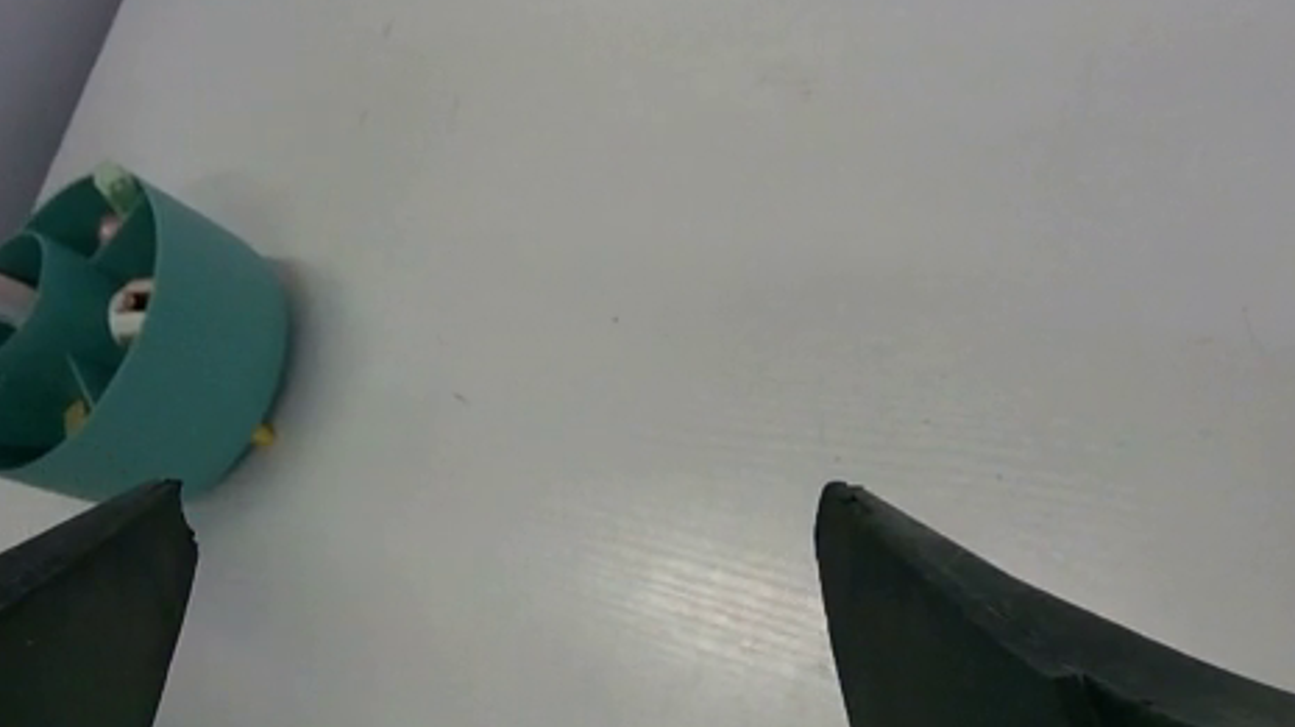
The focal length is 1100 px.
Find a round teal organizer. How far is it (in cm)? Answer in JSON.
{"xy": [174, 399], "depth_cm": 46.5}
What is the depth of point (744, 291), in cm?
40.1
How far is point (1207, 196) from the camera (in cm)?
32.2
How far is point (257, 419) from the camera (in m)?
0.504
